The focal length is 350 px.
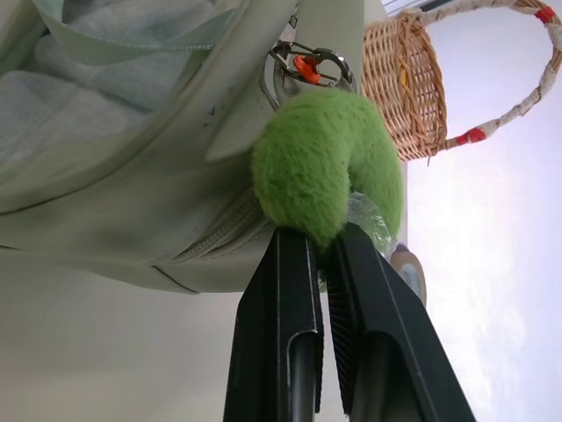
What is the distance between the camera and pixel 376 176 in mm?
100

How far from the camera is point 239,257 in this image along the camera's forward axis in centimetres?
10.6

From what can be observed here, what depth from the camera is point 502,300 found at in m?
0.61

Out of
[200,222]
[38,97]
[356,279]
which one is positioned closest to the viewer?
[356,279]

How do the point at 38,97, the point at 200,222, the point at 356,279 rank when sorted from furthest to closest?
the point at 38,97 > the point at 200,222 > the point at 356,279

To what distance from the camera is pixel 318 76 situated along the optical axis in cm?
11.4

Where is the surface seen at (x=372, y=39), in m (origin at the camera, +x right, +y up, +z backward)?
(0.116, 0.208, -0.418)

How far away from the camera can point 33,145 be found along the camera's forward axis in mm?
136

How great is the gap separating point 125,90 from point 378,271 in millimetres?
146

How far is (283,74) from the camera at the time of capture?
107 millimetres

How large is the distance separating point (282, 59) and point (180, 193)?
53mm

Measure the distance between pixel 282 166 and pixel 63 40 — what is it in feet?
0.42

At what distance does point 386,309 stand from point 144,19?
17.7 cm

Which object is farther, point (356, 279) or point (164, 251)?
point (164, 251)

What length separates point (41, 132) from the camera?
13.9 cm

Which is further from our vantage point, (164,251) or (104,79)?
(104,79)

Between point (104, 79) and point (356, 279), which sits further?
point (104, 79)

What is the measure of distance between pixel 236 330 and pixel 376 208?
55 mm

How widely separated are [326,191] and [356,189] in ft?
0.09

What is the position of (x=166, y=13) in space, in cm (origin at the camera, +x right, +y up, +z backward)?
(-5.7, 10.0, -17.5)

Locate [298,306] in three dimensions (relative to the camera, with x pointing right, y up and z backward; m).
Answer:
(0.004, -0.017, -0.063)

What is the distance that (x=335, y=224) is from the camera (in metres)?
0.08

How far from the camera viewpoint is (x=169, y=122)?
0.08 meters
